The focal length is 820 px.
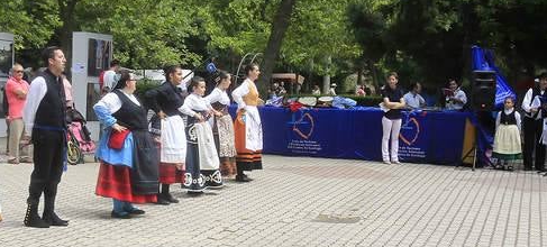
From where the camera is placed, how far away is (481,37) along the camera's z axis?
21.4 meters

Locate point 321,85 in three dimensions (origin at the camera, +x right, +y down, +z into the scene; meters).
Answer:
(3.74, -2.93, 63.75)

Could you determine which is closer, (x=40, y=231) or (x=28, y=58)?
(x=40, y=231)

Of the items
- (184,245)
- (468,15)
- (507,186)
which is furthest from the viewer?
(468,15)

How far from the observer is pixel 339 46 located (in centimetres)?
4087

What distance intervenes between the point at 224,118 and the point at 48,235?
430cm

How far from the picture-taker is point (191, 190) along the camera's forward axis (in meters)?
10.7

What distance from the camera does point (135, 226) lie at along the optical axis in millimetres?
8512

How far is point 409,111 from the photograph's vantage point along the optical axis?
1672 centimetres

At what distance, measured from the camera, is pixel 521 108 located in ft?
53.4

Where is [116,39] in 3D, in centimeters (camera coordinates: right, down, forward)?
(-673, -358, 3460)

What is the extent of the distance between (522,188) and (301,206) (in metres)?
4.35

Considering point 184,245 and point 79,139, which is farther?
point 79,139

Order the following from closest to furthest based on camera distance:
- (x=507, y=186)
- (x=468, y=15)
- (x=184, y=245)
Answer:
(x=184, y=245)
(x=507, y=186)
(x=468, y=15)

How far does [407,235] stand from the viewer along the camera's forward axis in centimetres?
841

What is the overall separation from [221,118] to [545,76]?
7164mm

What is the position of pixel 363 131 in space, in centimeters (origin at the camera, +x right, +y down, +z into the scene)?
(185, 17, 1696)

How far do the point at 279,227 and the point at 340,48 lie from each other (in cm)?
3321

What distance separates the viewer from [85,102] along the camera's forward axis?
17118 millimetres

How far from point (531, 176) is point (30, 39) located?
78.4 ft

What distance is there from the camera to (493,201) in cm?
1121

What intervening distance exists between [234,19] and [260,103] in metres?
8.81

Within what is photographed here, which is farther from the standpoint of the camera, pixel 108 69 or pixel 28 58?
pixel 28 58
